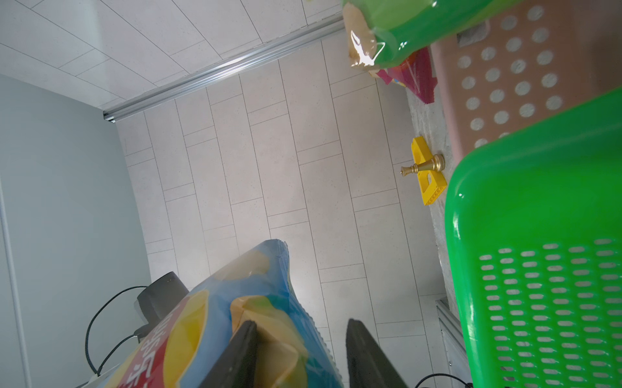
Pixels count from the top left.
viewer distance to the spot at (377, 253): 61.2 centimetres.
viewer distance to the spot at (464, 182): 15.0 centimetres.
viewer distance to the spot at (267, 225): 69.4 centimetres.
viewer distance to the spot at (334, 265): 64.4 centimetres.
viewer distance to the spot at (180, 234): 78.2 centimetres.
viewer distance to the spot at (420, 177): 47.5 centimetres.
